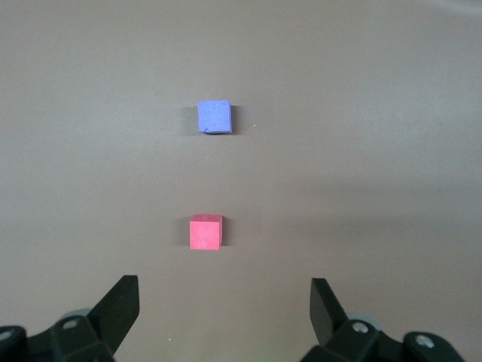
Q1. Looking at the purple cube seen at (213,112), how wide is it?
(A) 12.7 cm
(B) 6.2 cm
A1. B

